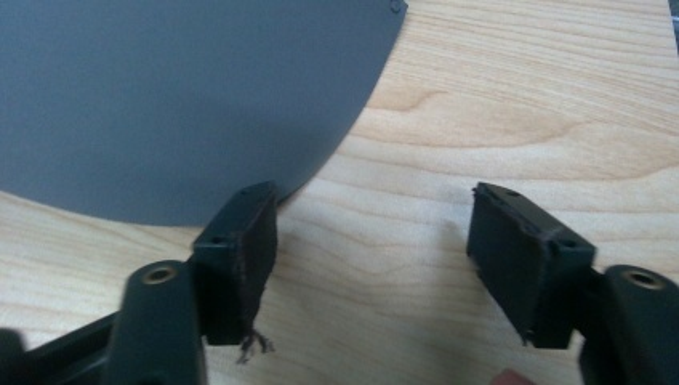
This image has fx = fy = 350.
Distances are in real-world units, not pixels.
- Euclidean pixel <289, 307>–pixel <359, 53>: 3.7 in
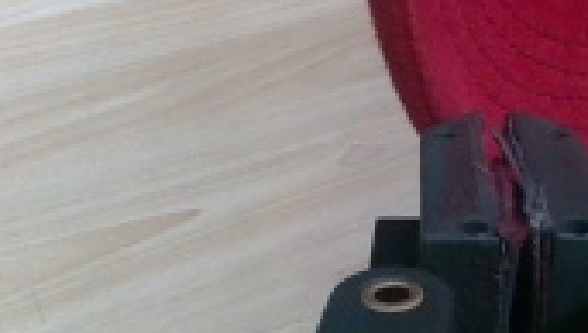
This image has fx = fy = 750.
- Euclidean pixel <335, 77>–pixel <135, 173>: 4.2 in
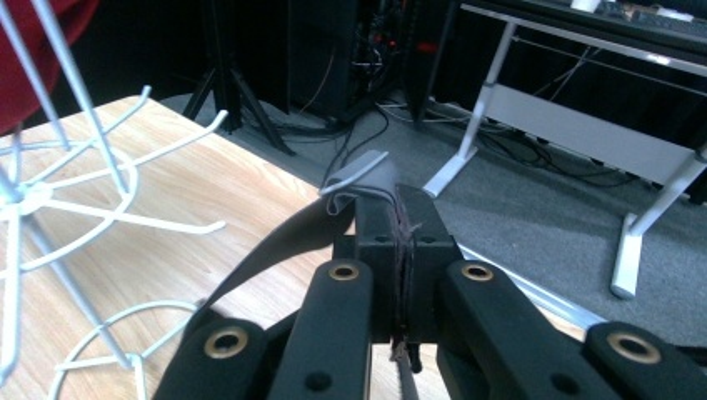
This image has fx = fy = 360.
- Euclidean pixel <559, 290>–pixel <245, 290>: 46.3 in
